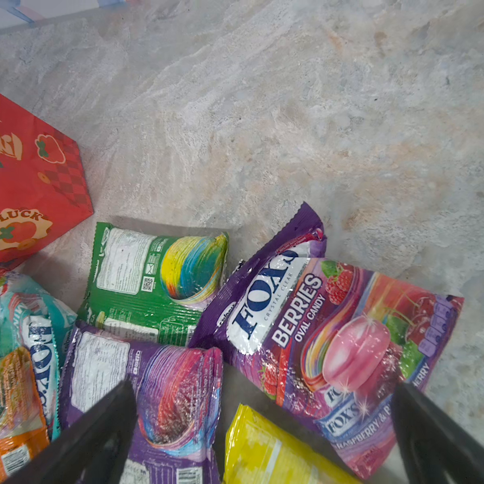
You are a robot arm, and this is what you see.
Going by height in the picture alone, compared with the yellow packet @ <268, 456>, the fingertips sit higher.
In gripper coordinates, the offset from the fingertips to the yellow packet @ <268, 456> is 0 cm to the right, 11 cm down and 4 cm forward.
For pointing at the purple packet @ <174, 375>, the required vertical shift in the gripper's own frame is down.
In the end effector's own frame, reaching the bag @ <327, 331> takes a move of 4 cm to the right, 5 cm down and 8 cm forward.
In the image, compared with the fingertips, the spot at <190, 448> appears lower.
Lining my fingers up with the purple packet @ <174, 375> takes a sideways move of 6 cm to the left.
